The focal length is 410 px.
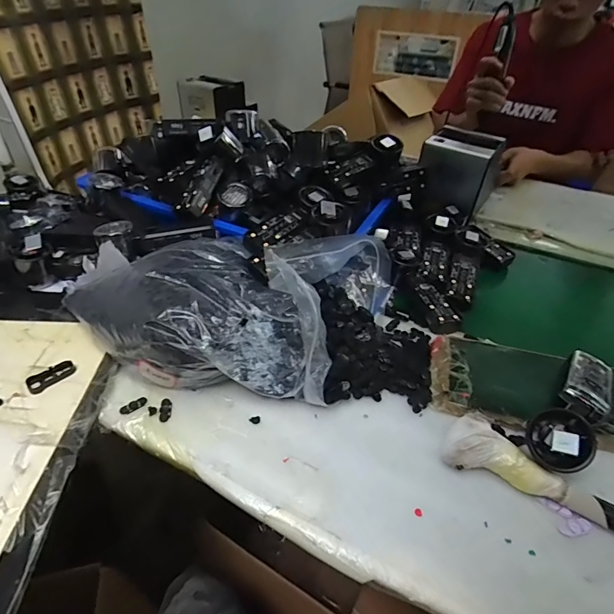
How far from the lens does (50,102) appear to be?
0.845 m

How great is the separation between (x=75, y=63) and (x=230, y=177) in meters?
0.531

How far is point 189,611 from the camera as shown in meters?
0.537

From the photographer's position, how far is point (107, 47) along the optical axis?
3.040ft

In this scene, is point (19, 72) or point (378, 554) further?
point (19, 72)

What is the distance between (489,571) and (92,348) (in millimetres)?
492

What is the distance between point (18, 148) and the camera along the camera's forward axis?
805mm

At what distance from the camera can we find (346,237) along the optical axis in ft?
1.868

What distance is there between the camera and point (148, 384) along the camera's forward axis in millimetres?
487

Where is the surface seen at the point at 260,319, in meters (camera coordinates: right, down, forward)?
(-0.053, 0.014, 0.459)

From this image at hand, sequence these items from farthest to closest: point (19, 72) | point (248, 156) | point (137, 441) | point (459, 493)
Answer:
1. point (19, 72)
2. point (248, 156)
3. point (137, 441)
4. point (459, 493)

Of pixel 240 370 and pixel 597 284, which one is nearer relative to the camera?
pixel 240 370

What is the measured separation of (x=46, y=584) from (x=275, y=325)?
88.3 centimetres

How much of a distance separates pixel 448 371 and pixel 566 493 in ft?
0.547

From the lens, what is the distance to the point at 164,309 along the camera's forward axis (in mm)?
447

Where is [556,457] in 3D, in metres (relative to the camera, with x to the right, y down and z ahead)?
(0.237, 0.142, 0.385)

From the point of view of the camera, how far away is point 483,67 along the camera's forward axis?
2.708ft

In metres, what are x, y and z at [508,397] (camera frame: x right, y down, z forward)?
(0.229, 0.103, 0.462)

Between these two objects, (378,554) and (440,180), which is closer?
(378,554)

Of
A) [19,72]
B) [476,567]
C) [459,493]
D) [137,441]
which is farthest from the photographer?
[19,72]

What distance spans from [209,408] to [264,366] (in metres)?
0.082

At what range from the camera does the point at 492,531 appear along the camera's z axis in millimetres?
375

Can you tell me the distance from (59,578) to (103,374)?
0.719m
